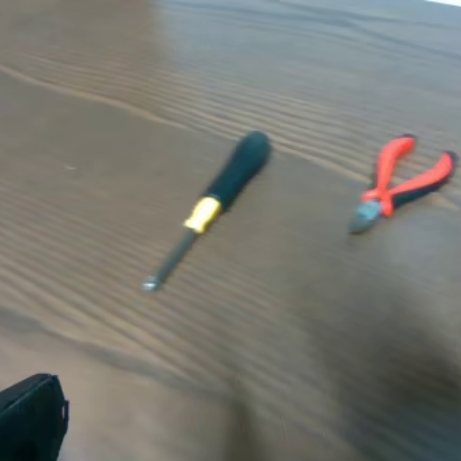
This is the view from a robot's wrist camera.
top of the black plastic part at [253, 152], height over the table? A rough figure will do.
approx. 0.02 m
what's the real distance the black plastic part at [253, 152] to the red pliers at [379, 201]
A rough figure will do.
approx. 0.10 m
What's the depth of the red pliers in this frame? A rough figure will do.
approx. 0.30 m
